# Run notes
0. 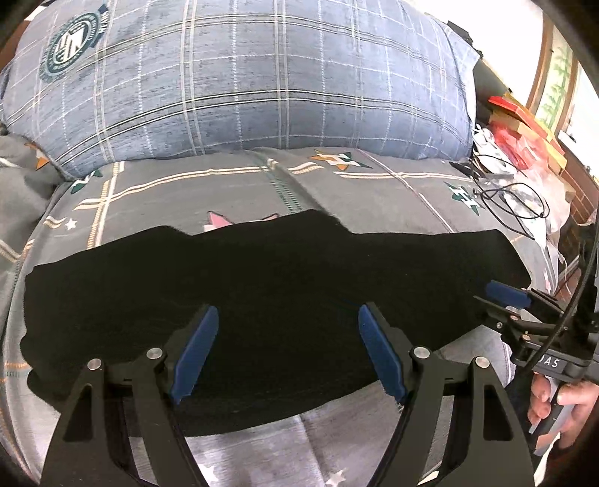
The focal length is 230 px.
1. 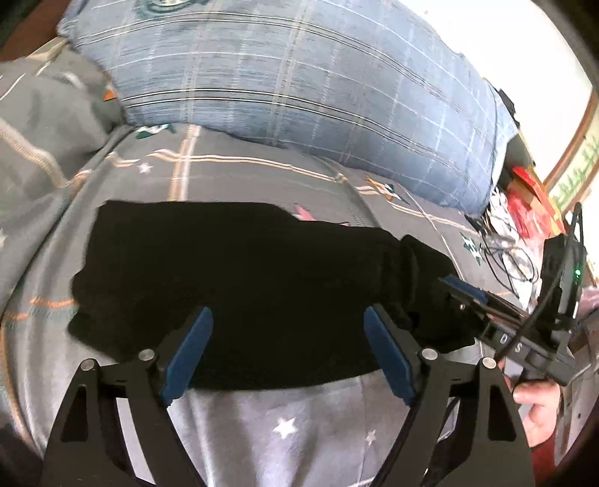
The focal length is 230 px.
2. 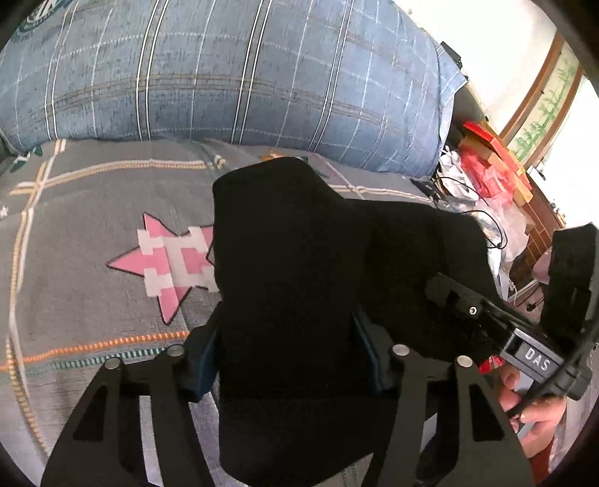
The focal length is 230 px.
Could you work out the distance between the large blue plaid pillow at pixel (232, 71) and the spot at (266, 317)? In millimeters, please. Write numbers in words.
three hundred forty millimetres
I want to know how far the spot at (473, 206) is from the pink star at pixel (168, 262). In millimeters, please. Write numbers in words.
seven hundred forty-four millimetres
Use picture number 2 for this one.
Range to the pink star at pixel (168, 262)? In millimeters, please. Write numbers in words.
one hundred fifty-nine millimetres
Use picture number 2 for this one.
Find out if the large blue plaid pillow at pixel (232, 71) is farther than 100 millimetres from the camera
yes
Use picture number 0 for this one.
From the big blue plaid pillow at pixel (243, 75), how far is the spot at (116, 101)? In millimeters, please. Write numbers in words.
two hundred fifteen millimetres
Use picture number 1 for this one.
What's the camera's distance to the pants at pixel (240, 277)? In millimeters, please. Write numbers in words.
one hundred seventy-one millimetres
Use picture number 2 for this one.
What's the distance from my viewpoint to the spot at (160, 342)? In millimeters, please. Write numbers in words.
one hundred twenty-two millimetres
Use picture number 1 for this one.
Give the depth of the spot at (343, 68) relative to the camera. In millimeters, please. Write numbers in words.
three hundred twenty-three millimetres
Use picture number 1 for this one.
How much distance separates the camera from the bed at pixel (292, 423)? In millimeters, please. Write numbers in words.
one hundred thirty-one millimetres
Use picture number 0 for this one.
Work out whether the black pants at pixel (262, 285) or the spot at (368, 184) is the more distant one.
the spot at (368, 184)
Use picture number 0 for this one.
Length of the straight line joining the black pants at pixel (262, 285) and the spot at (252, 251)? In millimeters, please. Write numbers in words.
thirty millimetres
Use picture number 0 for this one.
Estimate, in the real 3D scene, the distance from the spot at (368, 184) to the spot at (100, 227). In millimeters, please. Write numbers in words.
three hundred fifty-six millimetres
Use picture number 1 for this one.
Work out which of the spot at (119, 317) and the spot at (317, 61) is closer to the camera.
the spot at (119, 317)
